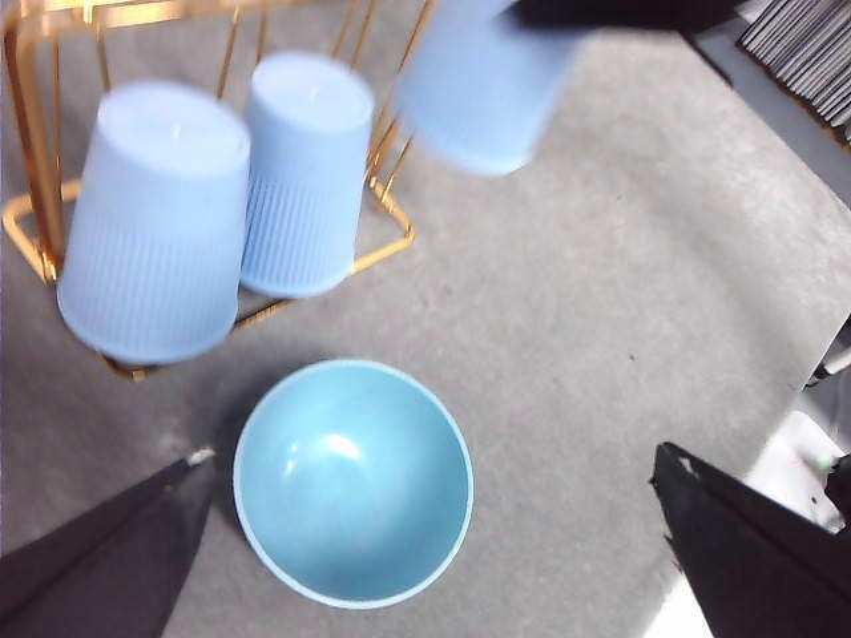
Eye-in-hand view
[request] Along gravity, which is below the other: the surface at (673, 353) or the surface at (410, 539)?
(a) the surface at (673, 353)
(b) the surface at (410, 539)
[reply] a
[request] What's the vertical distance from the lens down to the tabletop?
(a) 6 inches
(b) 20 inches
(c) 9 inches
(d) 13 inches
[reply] d
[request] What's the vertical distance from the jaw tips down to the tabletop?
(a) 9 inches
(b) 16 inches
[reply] a
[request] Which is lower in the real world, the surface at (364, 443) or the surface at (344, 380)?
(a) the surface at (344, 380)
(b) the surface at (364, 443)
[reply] b
